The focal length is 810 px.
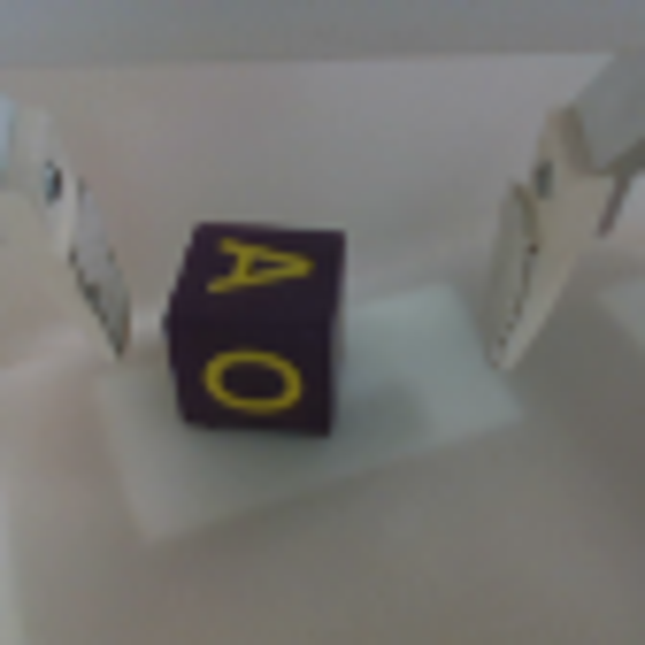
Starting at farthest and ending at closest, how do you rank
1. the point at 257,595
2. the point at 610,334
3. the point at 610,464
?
the point at 610,334 > the point at 610,464 > the point at 257,595

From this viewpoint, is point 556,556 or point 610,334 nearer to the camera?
point 556,556

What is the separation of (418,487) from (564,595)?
0.036m

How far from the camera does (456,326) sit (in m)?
0.214

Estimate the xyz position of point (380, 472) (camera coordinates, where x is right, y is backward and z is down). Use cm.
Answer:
(1.1, -18.0, 3.3)

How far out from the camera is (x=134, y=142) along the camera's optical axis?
20.4cm

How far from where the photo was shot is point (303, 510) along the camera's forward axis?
17.3 centimetres

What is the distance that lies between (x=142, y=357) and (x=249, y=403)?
4.1 centimetres

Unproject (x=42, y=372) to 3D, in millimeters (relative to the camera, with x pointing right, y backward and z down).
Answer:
(-71, -201, 12)

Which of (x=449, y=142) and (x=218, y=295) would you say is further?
(x=449, y=142)

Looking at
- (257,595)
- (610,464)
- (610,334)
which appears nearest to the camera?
(257,595)

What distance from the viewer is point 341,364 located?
19.5 cm

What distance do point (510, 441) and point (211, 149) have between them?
106 mm

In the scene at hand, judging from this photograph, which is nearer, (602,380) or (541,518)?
(541,518)

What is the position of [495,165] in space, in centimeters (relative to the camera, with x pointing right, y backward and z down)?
(4.8, -23.6, -4.6)

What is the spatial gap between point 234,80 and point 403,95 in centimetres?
4.5

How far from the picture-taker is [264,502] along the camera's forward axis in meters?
0.175

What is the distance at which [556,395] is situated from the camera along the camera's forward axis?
0.197 meters

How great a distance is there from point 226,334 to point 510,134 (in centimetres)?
11.3

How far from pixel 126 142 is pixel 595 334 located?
0.130m

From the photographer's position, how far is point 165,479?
17.9 cm

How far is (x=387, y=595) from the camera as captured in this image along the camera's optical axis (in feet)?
0.523

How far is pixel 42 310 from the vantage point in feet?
0.710
